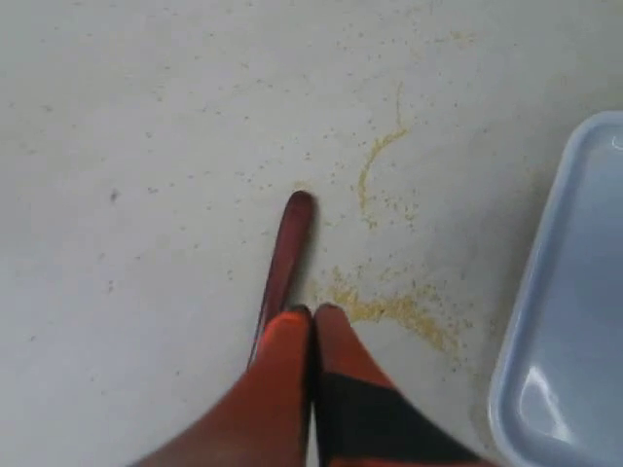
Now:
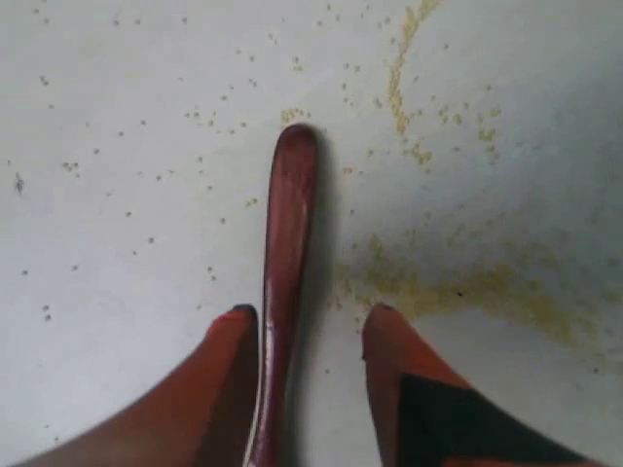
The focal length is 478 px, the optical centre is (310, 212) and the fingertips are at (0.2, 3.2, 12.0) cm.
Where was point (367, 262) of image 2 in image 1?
[329, 281]
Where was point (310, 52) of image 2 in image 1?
[317, 151]
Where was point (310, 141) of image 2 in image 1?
[310, 201]
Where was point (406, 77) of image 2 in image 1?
[369, 176]
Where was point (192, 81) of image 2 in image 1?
[243, 152]
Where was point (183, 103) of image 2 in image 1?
[234, 165]
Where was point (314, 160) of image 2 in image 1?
[310, 213]
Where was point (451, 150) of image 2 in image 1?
[388, 222]
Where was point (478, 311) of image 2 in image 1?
[391, 322]
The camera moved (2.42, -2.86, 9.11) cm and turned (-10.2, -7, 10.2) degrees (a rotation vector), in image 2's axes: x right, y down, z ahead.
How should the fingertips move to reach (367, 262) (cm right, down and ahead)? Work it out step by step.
In image 1: (329, 281)
Lens distortion: small
Corrected for the turn = (329, 281) rotated by (10.2, 7, -10.2) degrees = (392, 186)
Parallax in y = 186 - 262 = -76 px
Pixels from centre = 186 - 212 = -26 px
Depth = (focal length * move down - pixels from centre * move ahead) / parallax = (478 * (-2.86) - (-26) * 9.11) / (-76) = (-1367.08 - (-236.86)) / (-76) = -1130.22 / (-76) = 14.9 cm
Right of the camera = (x - centre x) * depth / focal length = (367 - 310) * 14.9 / 478 = 1.8 cm
Down from the camera = (y - centre y) * depth / focal length = (262 - 212) * 14.9 / 478 = 1.6 cm
Offset = (right, down, depth) - fingertips = (1.8, 1.6, 14.9) - (0.2, 3.2, 12.0) = (1.6, -1.6, 2.9) cm
Would the fingertips close on that exact spot? no
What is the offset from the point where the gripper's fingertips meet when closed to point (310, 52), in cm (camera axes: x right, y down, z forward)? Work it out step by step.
In image 1: (317, 151)
Lens distortion: small
Corrected for the turn = (317, 151) rotated by (10.2, 7, -10.2) degrees = (358, 55)
Parallax in x = 358 - 310 = 48 px
Pixels from centre = 358 - 310 = 48 px
Depth = (focal length * move right - pixels from centre * move ahead) / parallax = (478 * 2.42 - 48 * 9.11) / 48 = (1156.76 - 437.28) / 48 = 719.48 / 48 = 15.0 cm
Right of the camera = (x - centre x) * depth / focal length = (310 - 310) * 15.0 / 478 = 0.0 cm
Down from the camera = (y - centre y) * depth / focal length = (52 - 212) * 15.0 / 478 = -5.0 cm
Offset = (right, down, depth) - fingertips = (0.0, -5.0, 15.0) - (0.2, 3.2, 12.0) = (-0.2, -8.2, 3.0) cm
Would the fingertips close on that exact spot? no
